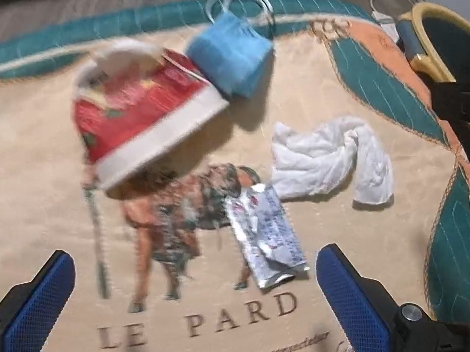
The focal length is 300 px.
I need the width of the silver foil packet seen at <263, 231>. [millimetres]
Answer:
31 mm
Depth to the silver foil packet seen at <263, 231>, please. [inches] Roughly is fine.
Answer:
6 in
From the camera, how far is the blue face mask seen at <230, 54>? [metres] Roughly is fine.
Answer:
0.19 m
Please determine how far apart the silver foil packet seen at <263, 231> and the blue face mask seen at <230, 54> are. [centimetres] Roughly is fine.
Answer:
11 cm
